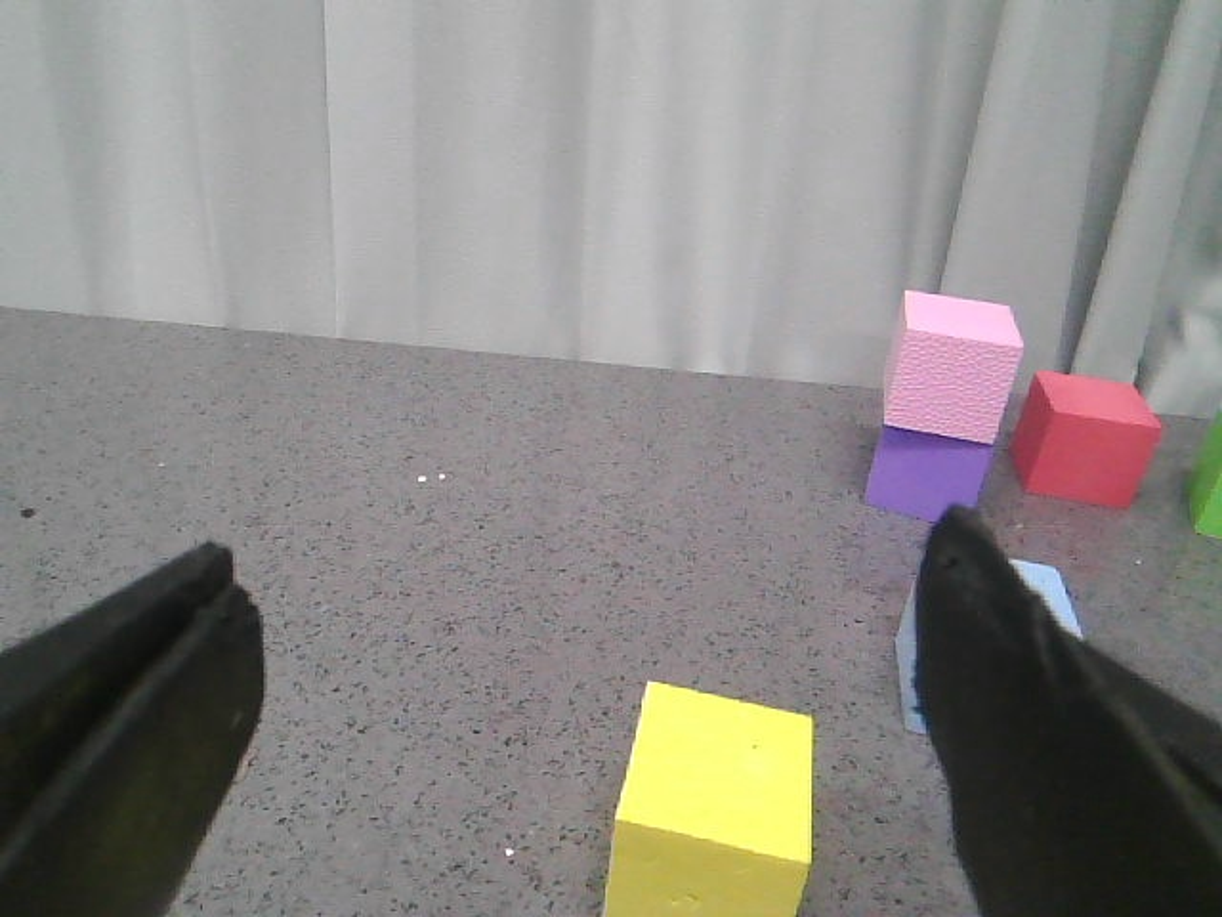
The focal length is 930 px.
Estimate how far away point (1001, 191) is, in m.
0.63
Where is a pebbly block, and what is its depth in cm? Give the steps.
Pixel: (957, 348)
Endpoints: (940, 435), (964, 300)
Span in pixels = sqrt((964 - 940)**2 + (435 - 300)**2) = 137 px
Actual span ~ 8.1 cm
Depth = focal length * actual span / span in pixels = 930 * 8.1 / 137 = 55.0 cm
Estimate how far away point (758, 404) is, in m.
0.68
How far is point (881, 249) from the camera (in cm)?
67.1
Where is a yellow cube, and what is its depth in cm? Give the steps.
Pixel: (715, 816)
Endpoints: (622, 798), (811, 821)
Span in pixels = sqrt((811 - 622)**2 + (821 - 798)**2) = 190 px
Actual span ~ 5.9 cm
Depth = focal length * actual span / span in pixels = 930 * 5.9 / 190 = 28.9 cm
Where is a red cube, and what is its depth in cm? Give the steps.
Pixel: (1083, 444)
Endpoints: (1074, 500), (1097, 378)
Span in pixels = sqrt((1097 - 1074)**2 + (500 - 378)**2) = 124 px
Actual span ~ 8.0 cm
Depth = focal length * actual span / span in pixels = 930 * 8.0 / 124 = 60.0 cm
